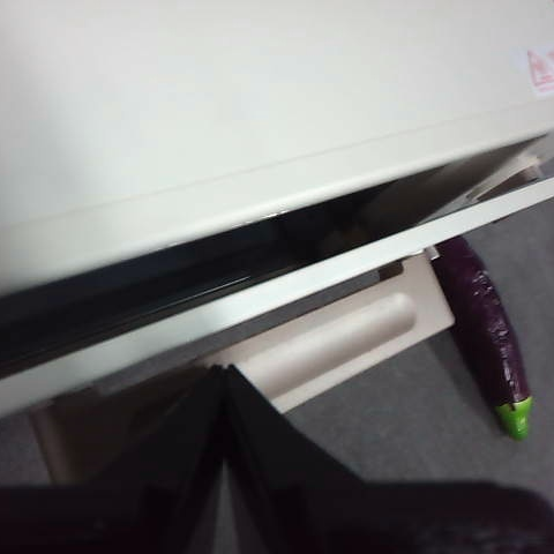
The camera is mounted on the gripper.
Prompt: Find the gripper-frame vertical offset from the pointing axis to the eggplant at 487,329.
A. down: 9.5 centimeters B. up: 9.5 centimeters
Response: A. down: 9.5 centimeters

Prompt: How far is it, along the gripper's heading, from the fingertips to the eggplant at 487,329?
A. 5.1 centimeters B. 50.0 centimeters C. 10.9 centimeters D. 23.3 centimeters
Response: D. 23.3 centimeters

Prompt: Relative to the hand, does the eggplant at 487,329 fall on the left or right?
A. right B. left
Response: A. right

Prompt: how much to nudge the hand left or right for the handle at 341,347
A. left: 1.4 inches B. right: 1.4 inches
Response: B. right: 1.4 inches

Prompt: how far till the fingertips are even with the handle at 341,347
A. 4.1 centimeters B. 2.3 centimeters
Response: A. 4.1 centimeters

